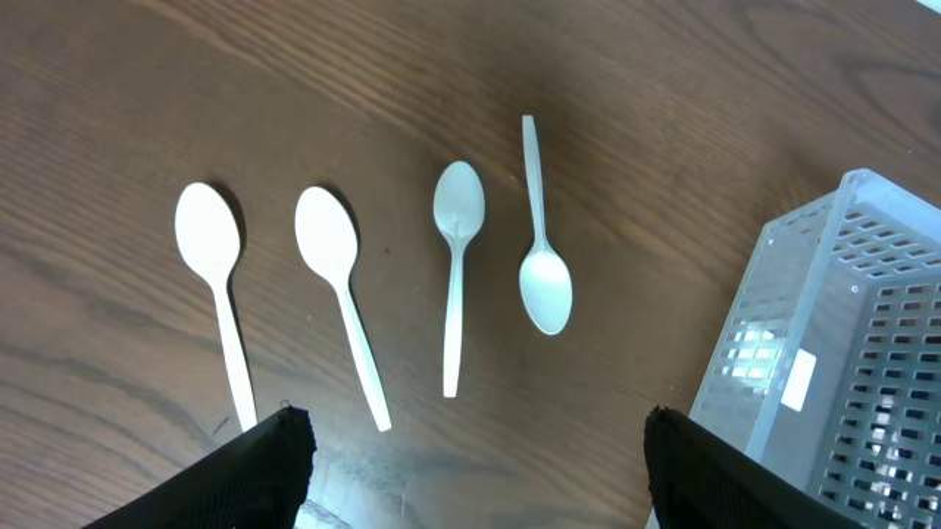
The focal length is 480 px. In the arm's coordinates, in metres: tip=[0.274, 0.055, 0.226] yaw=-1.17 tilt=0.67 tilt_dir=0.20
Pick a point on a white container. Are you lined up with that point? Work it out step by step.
White container: pixel (818, 397)
Going straight down, the gripper lands at: (418, 381)
Error right in the image ≈ 0.303 m
Error up in the image ≈ -0.012 m
Image right, in the arm's axes = (cos(yaw), sin(yaw)) = (cos(-1.17), sin(-1.17)) = (0.390, -0.921)
Image up, in the arm's axes = (-sin(yaw), cos(yaw)) = (0.921, 0.390)
Move = error right * image right + error up * image up = 0.303 * (0.390, -0.921) + (-0.012) * (0.921, 0.390) = (0.107, -0.284) m
Target = tip + move = (0.274, 0.055) + (0.107, -0.284) = (0.381, -0.229) m
Distance to move = sqrt(0.107^2 + (-0.284)^2) = 0.303 m
Lined up (within 0.02 m)? 0.303 >= 0.02, so no
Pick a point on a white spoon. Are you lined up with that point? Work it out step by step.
White spoon: pixel (325, 229)
Going straight down, the gripper lands at: (418, 381)
Error right in the image ≈ -0.067 m
Error up in the image ≈ 0.100 m
Image right, in the arm's axes = (cos(yaw), sin(yaw)) = (cos(-1.17), sin(-1.17)) = (0.390, -0.921)
Image up, in the arm's axes = (-sin(yaw), cos(yaw)) = (0.921, 0.390)
Move = error right * image right + error up * image up = -0.067 * (0.390, -0.921) + 0.100 * (0.921, 0.390) = (0.066, 0.101) m
Target = tip + move = (0.274, 0.055) + (0.066, 0.101) = (0.340, 0.156) m
Distance to move = sqrt(0.066^2 + 0.101^2) = 0.121 m
Lined up (within 0.02 m)? 0.121 >= 0.02, so no
